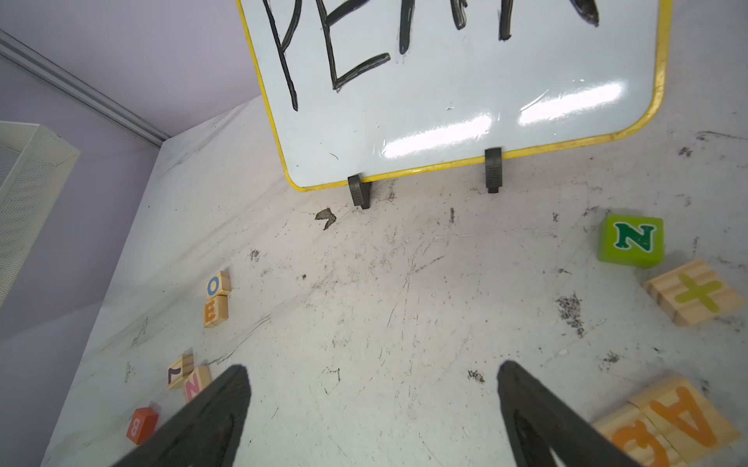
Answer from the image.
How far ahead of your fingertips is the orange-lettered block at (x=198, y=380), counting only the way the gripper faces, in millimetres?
142
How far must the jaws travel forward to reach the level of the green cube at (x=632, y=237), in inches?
3.8
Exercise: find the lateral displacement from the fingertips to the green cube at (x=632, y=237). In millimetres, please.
178 to the right
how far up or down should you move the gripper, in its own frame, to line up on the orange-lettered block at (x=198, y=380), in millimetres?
207 down
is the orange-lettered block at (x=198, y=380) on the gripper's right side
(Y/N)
N
